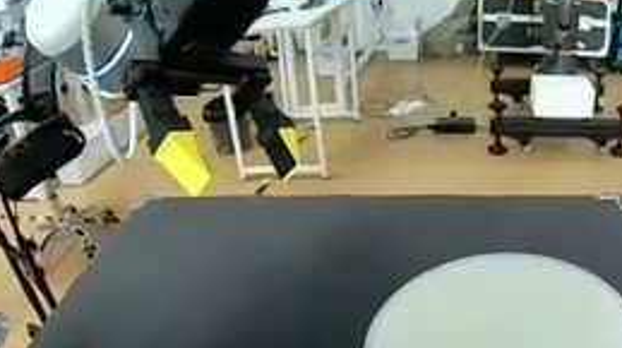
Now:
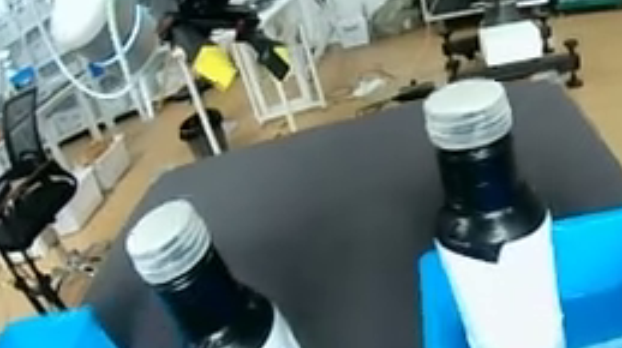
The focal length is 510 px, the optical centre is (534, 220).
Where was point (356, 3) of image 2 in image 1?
[412, 15]
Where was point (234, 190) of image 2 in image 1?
[215, 261]
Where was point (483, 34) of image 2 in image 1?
[536, 81]
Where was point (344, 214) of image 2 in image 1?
out of view
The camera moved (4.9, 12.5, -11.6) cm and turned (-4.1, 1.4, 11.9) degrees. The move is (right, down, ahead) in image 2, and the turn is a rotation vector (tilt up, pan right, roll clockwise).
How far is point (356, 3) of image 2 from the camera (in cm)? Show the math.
In image 1: (412, 15)
Lens distortion: too large to triangulate
Depth by eye ≈ 377.1 cm
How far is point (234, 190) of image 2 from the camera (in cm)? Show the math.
In image 1: (215, 261)
Lens distortion: too large to triangulate
Depth by eye ≈ 60.3 cm
